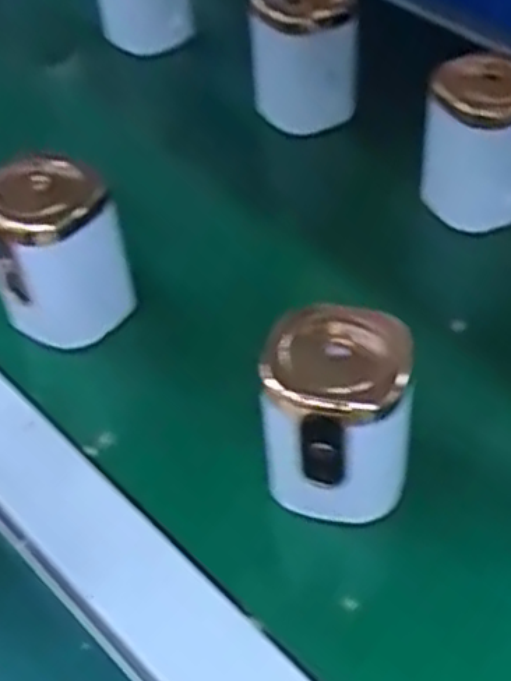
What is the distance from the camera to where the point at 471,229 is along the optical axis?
515 mm

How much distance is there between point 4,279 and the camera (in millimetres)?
449

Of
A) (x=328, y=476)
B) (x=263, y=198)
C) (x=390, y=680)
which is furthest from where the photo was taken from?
(x=263, y=198)

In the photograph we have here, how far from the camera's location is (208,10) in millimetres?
696

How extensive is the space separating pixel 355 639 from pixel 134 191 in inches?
14.56

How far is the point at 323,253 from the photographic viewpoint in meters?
0.672

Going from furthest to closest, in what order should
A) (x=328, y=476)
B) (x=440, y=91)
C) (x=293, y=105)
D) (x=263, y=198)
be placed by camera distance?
(x=263, y=198) > (x=293, y=105) > (x=440, y=91) > (x=328, y=476)

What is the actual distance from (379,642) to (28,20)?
0.656 metres

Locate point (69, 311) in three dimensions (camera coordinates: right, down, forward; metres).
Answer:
(-0.089, -0.013, 0.457)

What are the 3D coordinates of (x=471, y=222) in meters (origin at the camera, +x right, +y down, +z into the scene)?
(0.119, -0.065, 0.512)

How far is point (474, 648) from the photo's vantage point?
0.437 metres

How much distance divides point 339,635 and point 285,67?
1.087 ft

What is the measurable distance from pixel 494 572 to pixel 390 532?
6.0cm

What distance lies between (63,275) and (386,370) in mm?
176

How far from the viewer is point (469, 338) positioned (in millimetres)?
555

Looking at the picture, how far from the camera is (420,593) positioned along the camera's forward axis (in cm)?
44.3

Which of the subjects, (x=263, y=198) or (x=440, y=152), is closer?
(x=440, y=152)

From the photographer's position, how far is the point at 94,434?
502 millimetres

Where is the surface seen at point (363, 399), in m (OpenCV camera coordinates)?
(0.040, 0.022, 0.335)

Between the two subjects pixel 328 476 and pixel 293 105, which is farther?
pixel 293 105

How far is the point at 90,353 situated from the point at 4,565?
0.118m

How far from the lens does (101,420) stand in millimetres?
500

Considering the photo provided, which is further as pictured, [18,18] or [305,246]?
[18,18]
